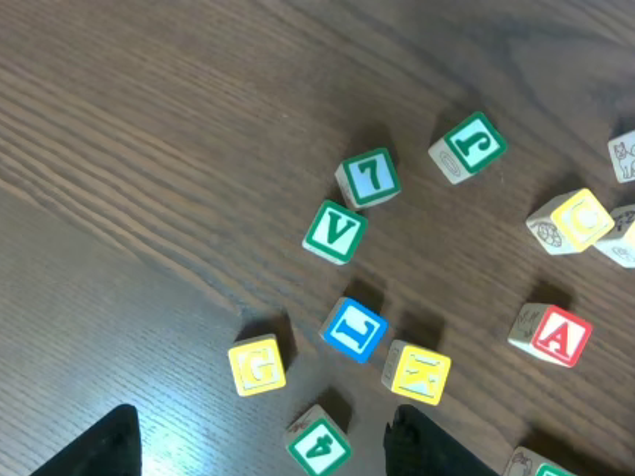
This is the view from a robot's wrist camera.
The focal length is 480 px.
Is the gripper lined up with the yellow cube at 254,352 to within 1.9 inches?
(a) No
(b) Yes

(a)

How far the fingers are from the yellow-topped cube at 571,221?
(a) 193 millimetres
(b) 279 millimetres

(b)

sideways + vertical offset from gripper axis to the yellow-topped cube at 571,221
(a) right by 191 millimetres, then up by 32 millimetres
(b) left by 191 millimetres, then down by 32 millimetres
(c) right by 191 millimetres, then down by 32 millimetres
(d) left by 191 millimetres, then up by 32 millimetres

(c)

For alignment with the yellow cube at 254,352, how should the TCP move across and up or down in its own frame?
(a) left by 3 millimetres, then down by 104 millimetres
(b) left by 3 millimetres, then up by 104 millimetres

(a)

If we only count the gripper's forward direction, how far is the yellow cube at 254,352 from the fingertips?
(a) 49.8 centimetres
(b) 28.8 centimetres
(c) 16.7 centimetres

(c)

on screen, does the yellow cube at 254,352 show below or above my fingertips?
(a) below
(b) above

(b)

